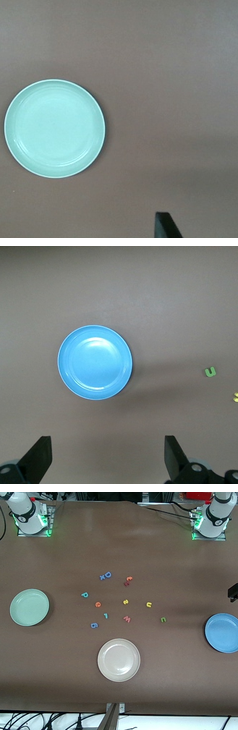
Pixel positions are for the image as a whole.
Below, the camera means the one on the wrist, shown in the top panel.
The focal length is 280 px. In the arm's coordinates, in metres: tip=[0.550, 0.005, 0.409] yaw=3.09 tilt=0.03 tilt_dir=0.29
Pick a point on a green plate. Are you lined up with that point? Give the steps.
Green plate: pixel (54, 128)
Going straight down, the gripper lands at: (92, 120)
Offset right in the image ≈ -0.076 m
Offset up in the image ≈ -0.016 m
Image right, in the arm's axes = (cos(yaw), sin(yaw)) = (cos(3.09), sin(3.09)) = (-0.999, 0.052)
Image up, in the arm's axes = (-sin(yaw), cos(yaw)) = (-0.052, -0.999)
Move = offset right · image right + offset up · image up = -0.076 · (-0.999, 0.052) + (-0.016) · (-0.052, -0.999) = (0.077, 0.012) m
Target = tip + move = (0.550, 0.005) + (0.077, 0.012) = (0.627, 0.017) m
Distance to move = √(0.077² + 0.012²) = 0.078 m
Lined up (within 0.02 m)? 0.078 ≥ 0.02, so no
